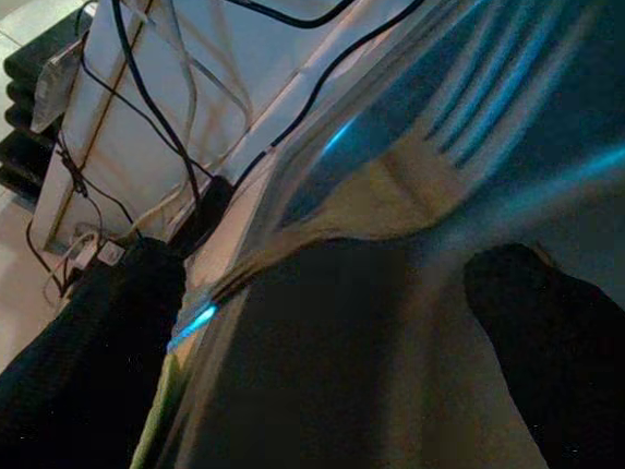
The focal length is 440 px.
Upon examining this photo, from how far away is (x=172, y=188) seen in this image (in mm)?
629

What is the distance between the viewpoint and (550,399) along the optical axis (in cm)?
7.6

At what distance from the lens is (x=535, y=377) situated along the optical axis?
0.080 meters

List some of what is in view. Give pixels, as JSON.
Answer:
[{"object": "pale fork", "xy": [430, 178]}]

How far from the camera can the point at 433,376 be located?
369 mm

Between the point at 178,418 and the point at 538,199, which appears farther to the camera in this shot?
the point at 538,199

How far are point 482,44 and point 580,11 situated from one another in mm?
56

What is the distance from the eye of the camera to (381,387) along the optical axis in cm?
36.9

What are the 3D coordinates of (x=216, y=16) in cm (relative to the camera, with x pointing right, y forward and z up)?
(-9.4, 41.5, 21.2)

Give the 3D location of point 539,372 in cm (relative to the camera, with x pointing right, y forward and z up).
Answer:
(4.0, 7.9, -2.5)

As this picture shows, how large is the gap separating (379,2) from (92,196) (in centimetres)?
56.3

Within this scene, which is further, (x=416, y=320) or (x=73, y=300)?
(x=416, y=320)

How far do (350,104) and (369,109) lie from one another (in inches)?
1.04

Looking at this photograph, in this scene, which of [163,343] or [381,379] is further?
[381,379]

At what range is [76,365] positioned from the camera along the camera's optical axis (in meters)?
0.059

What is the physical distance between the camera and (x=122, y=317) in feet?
0.232

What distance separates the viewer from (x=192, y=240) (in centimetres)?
60.2

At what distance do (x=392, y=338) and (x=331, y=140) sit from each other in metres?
0.184
